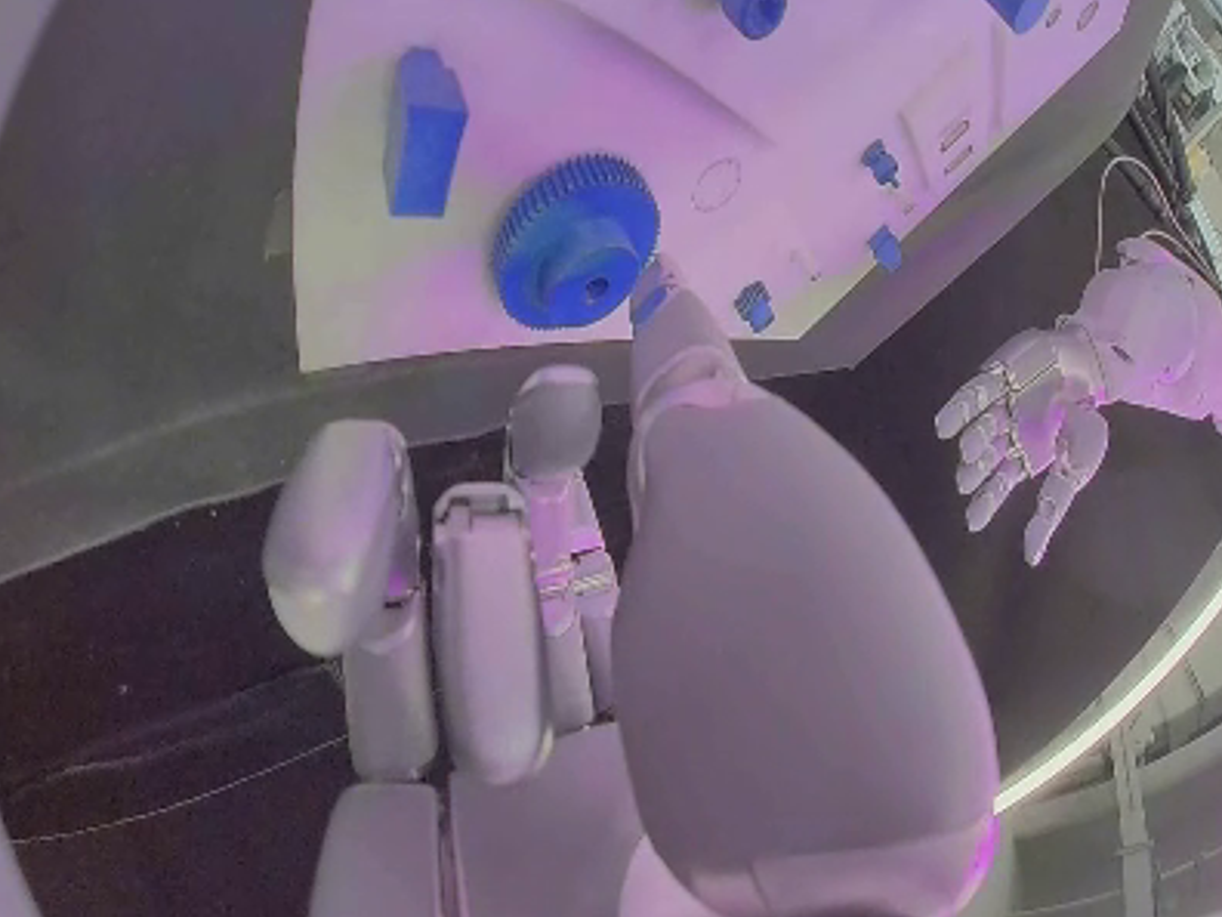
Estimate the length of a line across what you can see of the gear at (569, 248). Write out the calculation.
Real span: about 5.7 cm
Opposite edges: (520, 323), (626, 164)
Span in the image = sqrt((626 - 520)^2 + (323 - 164)^2) = 191 px
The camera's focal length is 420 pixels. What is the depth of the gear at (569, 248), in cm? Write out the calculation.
Distance from the camera = focal length * real span / span in the image = 420 * 5.7 / 191 = 12.5 cm
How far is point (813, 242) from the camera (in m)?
0.24
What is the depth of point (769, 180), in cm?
17.0
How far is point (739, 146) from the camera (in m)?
0.14
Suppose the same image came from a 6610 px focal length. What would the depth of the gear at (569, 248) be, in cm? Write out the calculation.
Distance from the camera = focal length * real span / span in the image = 6610 * 5.7 / 191 = 197.3 cm
